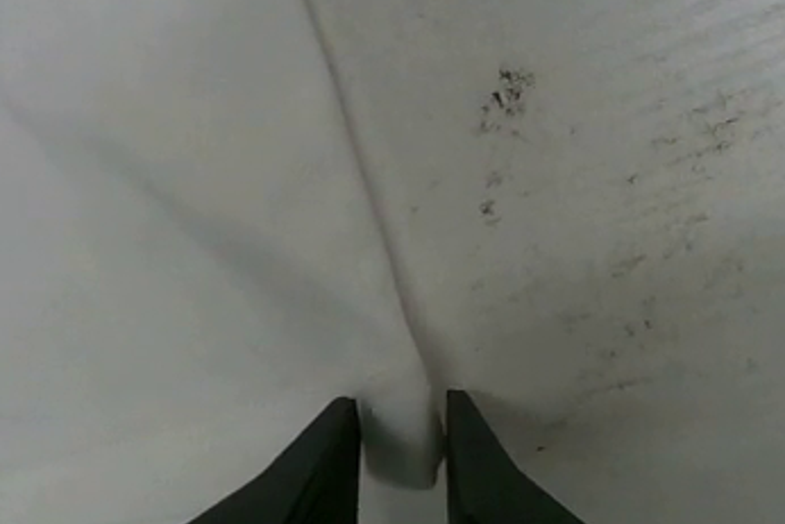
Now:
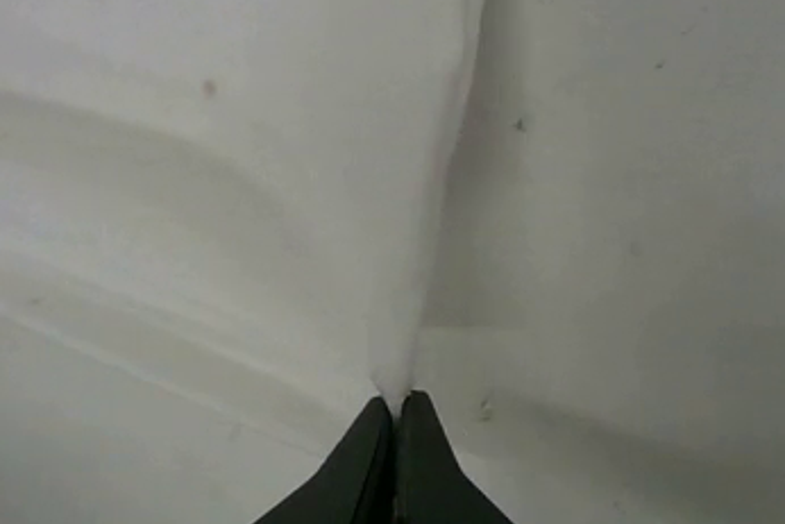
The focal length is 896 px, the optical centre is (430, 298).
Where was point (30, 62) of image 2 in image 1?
out of view
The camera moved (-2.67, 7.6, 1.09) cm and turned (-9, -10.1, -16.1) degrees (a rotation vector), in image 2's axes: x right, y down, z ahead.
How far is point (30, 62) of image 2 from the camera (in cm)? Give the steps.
In image 1: out of view, so can't triangulate
Depth by eye ~ 27.4 cm
